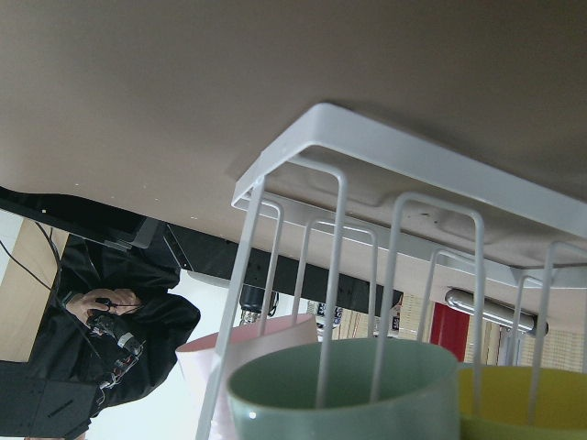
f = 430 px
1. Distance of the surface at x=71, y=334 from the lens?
1307mm
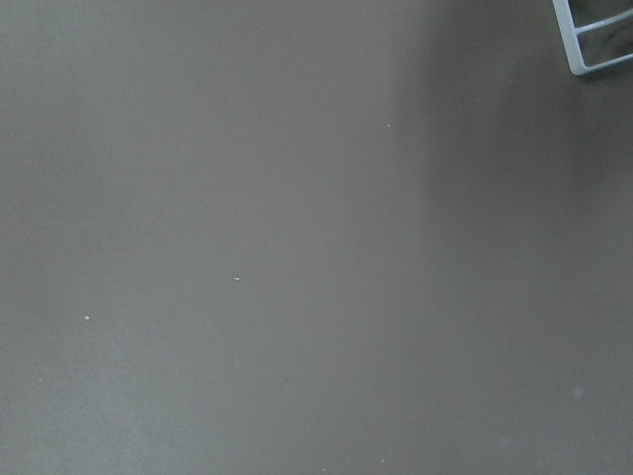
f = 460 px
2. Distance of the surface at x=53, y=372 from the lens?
325mm
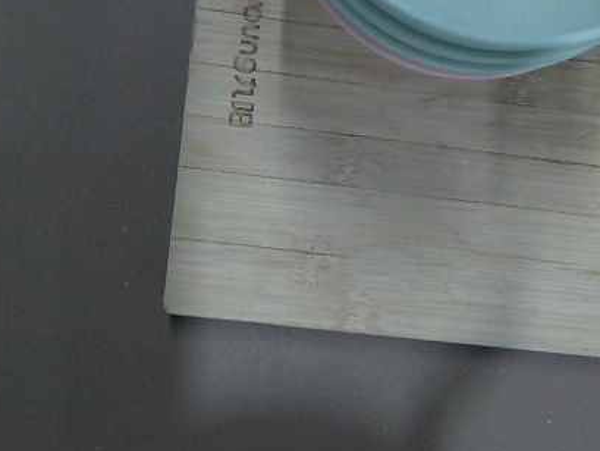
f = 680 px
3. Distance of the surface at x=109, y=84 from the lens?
306mm
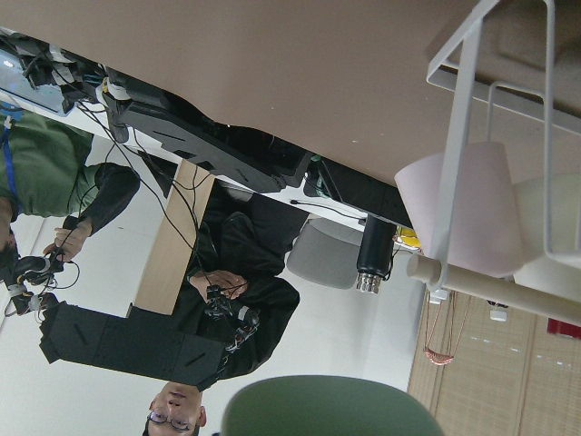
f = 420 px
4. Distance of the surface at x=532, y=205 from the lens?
283mm
